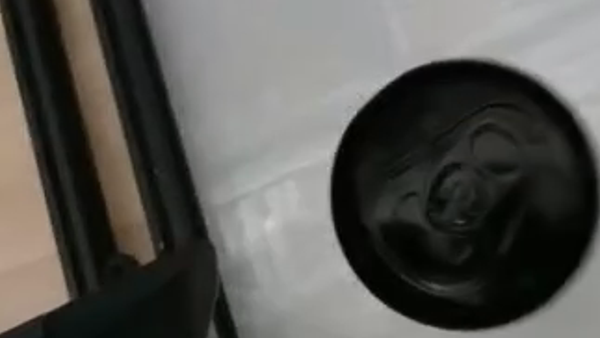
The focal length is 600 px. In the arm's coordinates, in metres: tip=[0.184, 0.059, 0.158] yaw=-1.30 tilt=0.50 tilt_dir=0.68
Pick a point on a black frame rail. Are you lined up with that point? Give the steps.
Black frame rail: at (47, 62)
Going straight down, the gripper lands at: (479, 240)
Offset right in the picture ≈ -0.231 m
Offset up in the picture ≈ 0.095 m
Picture right, in the arm's axes = (cos(yaw), sin(yaw)) = (cos(-1.30), sin(-1.30)) = (0.267, -0.964)
Picture up, in the arm's axes = (-sin(yaw), cos(yaw)) = (0.964, 0.267)
Move = offset right × picture right + offset up × picture up = -0.231 × (0.267, -0.964) + 0.095 × (0.964, 0.267) = (0.030, 0.248) m
Goal = tip + move = (0.184, 0.059) + (0.030, 0.248) = (0.214, 0.307) m
Distance to move = √(0.030² + 0.248²) = 0.250 m
Lined up (within 0.02 m)? 0.250 ≥ 0.02, so no
